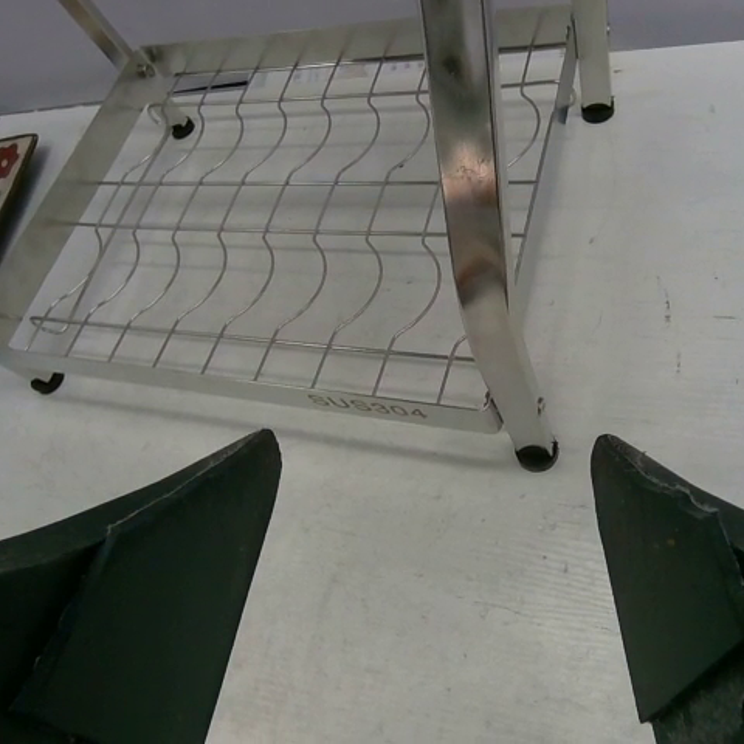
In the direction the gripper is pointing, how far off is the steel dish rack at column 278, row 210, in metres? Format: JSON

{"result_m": 0.325}

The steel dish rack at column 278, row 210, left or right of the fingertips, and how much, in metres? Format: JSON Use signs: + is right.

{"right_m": -0.139}

